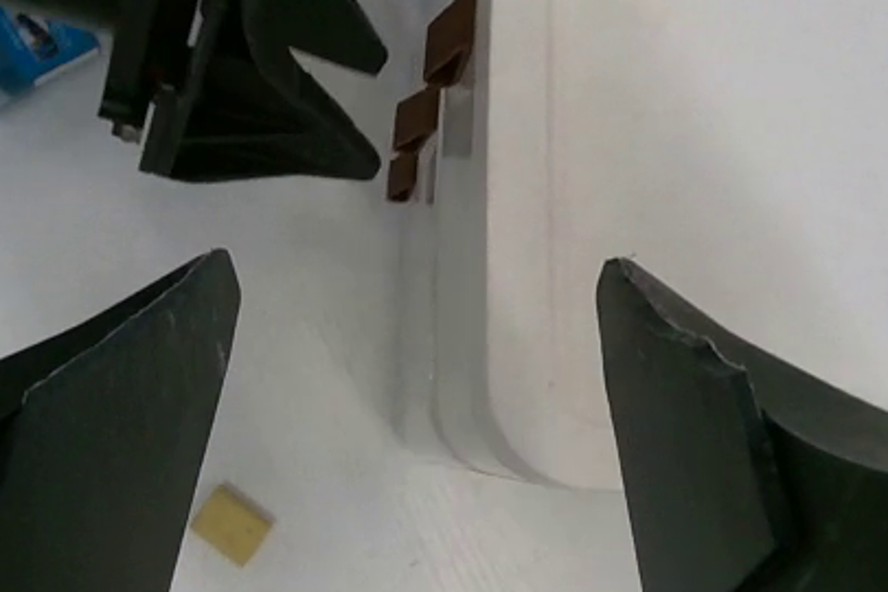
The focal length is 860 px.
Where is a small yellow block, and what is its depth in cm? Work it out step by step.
Location: (229, 520)
Opposite edges: (206, 504), (260, 546)
Size in the image = √((260 - 206)² + (546 - 504)²) = 68 px
True size ≈ 3.2 cm
Depth = focal length × true size / size in the image = 860 × 3.2 / 68 = 40.5 cm
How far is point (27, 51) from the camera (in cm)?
41.6
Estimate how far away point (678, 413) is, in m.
0.101
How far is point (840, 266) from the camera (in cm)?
24.4
